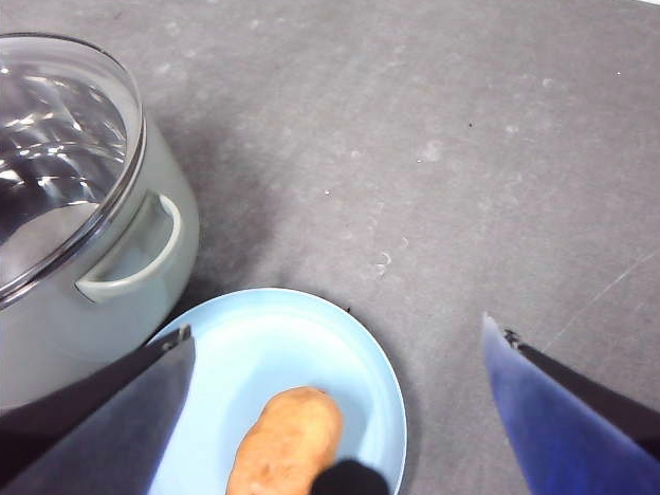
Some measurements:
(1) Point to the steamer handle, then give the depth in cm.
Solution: (138, 253), 29.8 centimetres
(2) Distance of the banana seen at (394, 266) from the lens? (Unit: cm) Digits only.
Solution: no banana visible
